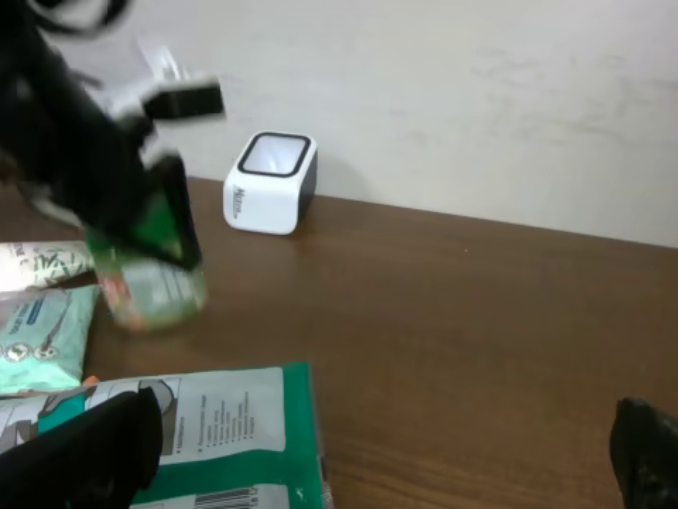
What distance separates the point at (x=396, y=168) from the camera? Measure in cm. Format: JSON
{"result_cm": 62}
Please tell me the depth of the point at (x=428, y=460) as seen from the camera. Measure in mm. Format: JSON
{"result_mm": 287}
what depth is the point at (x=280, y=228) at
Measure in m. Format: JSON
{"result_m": 0.54}
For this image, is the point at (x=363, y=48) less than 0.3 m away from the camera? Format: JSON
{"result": false}
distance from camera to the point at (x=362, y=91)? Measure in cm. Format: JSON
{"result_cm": 58}
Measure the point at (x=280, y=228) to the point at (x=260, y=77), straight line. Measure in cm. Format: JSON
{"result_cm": 22}
